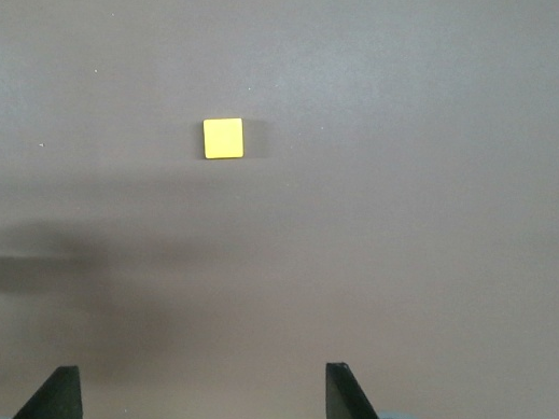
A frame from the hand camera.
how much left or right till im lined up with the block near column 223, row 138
right by 0.5 cm
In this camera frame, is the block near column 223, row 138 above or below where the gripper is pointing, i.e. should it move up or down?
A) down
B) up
B
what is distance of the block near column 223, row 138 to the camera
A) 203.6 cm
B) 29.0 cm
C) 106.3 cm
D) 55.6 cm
D
